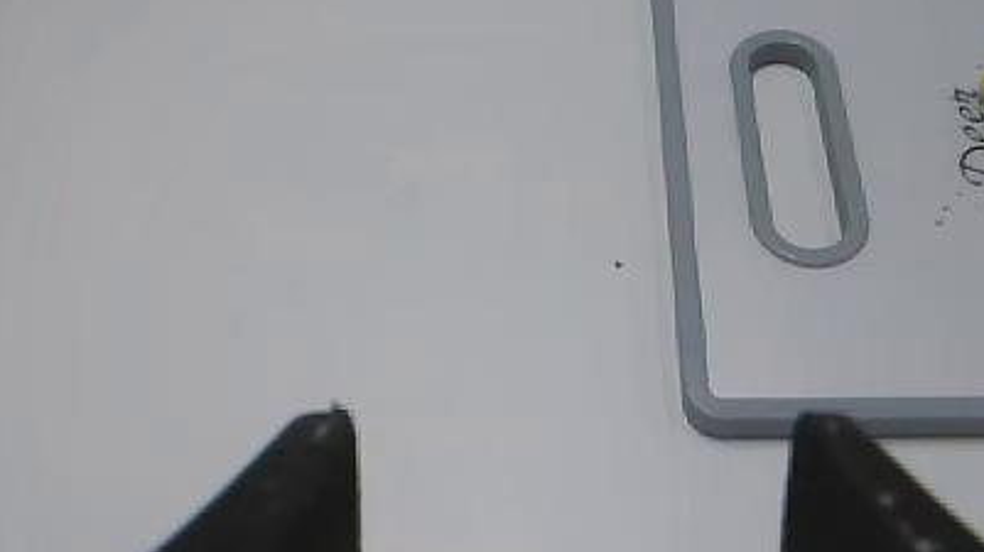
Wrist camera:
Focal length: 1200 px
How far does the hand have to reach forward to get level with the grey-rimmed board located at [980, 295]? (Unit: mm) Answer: 257 mm
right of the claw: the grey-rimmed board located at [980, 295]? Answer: Yes
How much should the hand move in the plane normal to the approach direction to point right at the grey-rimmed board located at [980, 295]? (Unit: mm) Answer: Right 137 mm, then down 100 mm
